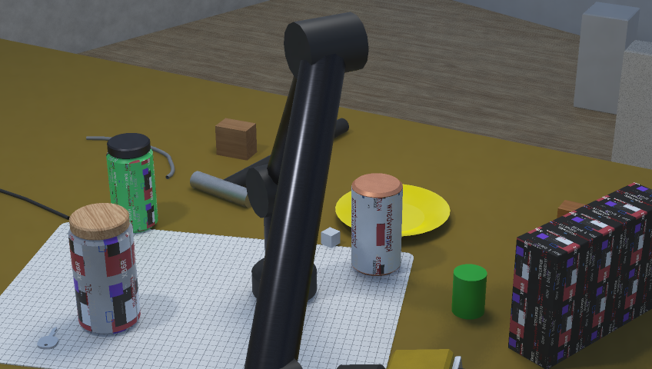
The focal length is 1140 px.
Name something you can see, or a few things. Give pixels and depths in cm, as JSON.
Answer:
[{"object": "key", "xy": [48, 340], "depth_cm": 135.5}, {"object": "cylinder", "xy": [469, 291], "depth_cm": 138.4}]

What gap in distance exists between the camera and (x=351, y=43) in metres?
1.187

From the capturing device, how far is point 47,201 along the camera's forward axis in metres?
1.693

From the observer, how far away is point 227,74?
4637 mm

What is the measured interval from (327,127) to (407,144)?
73.6cm

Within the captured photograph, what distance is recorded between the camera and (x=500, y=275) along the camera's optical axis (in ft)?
4.905

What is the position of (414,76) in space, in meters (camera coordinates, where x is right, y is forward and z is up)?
(0.357, 4.610, 0.438)

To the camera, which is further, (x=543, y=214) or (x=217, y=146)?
(x=217, y=146)

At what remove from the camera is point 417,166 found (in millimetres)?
1797

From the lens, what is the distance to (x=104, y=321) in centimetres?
135.7

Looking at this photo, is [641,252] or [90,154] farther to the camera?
[90,154]

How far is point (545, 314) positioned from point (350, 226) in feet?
1.254

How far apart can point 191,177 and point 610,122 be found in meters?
2.764

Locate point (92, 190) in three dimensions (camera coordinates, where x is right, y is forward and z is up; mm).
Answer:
(-354, 1727, -9)

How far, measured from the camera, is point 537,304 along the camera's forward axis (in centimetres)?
128.4

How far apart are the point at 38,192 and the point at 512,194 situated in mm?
714

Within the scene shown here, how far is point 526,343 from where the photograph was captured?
1318mm
